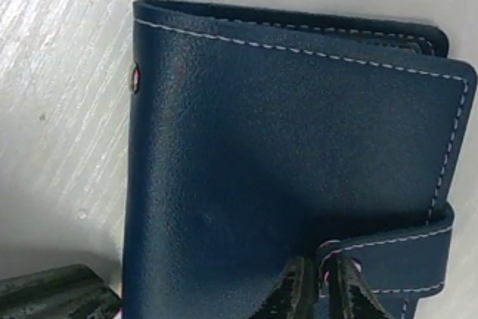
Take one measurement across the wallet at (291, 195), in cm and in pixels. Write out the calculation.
Real size ≈ 7.8 cm
Edges: (128, 188), (447, 203)
Apparent size = √((447 - 128)² + (203 - 188)²) = 319 px
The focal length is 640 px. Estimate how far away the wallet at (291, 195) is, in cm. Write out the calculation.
Distance = focal length · real size / apparent size = 640 · 7.8 / 319 = 15.6 cm
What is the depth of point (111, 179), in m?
0.154
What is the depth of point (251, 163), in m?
0.147
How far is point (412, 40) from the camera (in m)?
0.155
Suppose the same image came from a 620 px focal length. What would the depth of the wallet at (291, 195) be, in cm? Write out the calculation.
Distance = focal length · real size / apparent size = 620 · 7.8 / 319 = 15.2 cm
